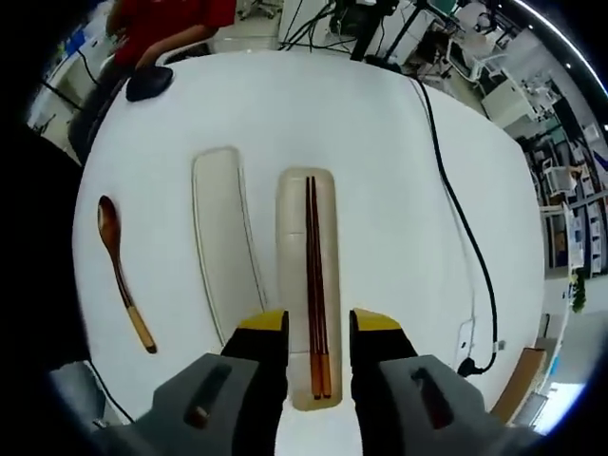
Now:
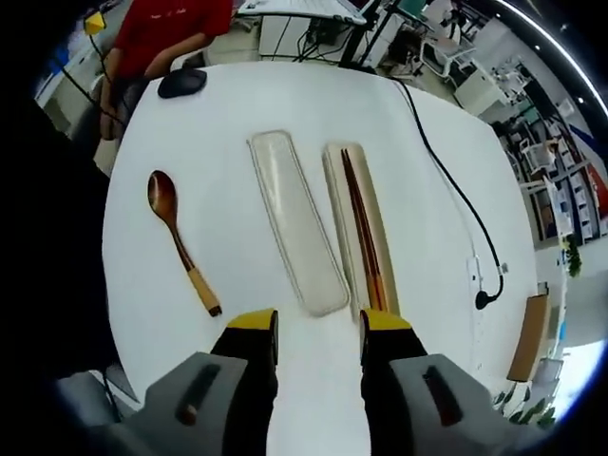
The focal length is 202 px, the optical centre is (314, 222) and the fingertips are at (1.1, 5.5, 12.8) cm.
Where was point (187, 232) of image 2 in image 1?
[126, 267]
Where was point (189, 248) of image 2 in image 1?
[128, 284]
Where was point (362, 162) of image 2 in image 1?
[329, 195]
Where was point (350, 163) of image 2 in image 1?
[314, 195]
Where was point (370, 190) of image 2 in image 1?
[332, 230]
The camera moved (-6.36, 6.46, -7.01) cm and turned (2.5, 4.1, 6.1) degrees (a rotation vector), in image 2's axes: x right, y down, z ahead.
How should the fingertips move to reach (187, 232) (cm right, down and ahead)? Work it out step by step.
Match in image 1: (126, 267)
Lens distortion: too large to triangulate
Estimated depth ≈ 19.7 cm
Right of the camera ≈ -14.4 cm
Down from the camera ≈ 1.2 cm
Offset = (right, down, depth) - fingertips = (-14.4, 1.2, 19.7) - (1.1, 5.5, 12.8) = (-15.5, -4.3, 6.9) cm
Between the fingers? no
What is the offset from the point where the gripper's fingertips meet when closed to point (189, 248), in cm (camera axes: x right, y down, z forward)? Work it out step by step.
Match in image 1: (128, 284)
Lens distortion: too large to triangulate
Estimated depth ≈ 19.3 cm
Right of the camera ≈ -13.9 cm
Down from the camera ≈ 2.9 cm
Offset = (right, down, depth) - fingertips = (-13.9, 2.9, 19.3) - (1.1, 5.5, 12.8) = (-15.0, -2.6, 6.5) cm
Between the fingers? no
